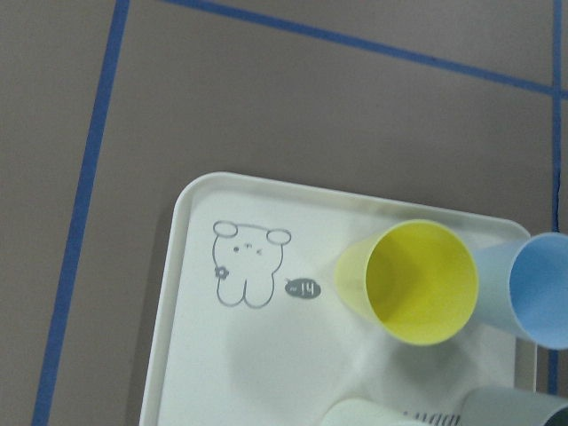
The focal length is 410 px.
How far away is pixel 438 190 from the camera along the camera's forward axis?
35.5 centimetres

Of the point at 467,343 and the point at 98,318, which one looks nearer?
the point at 98,318

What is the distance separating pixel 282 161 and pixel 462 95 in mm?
182

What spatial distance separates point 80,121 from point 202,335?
0.586ft

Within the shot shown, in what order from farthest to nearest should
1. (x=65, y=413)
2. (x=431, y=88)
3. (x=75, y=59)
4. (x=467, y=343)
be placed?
(x=431, y=88)
(x=467, y=343)
(x=75, y=59)
(x=65, y=413)

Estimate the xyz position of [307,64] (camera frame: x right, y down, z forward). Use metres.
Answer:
(0.019, -0.126, 0.343)

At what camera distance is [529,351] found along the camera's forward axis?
13.77 inches

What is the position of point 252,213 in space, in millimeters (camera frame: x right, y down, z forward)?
(-24, -1, 315)

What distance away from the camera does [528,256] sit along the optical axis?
305 millimetres

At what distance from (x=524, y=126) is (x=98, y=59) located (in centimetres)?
37.3

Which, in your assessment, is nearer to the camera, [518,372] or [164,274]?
[164,274]

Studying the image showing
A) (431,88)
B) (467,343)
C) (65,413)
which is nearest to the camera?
(65,413)

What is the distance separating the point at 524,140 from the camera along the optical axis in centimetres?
38.2

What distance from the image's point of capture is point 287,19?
345mm

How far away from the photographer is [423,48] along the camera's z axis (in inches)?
14.58

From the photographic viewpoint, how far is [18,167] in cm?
28.6

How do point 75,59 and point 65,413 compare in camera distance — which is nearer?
point 65,413

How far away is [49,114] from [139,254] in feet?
0.39

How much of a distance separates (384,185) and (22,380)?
0.30 metres

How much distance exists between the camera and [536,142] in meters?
0.39

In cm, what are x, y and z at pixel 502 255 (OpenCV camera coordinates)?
(14.9, 2.7, 28.1)

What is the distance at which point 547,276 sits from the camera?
309mm

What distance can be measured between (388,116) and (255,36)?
12.9cm
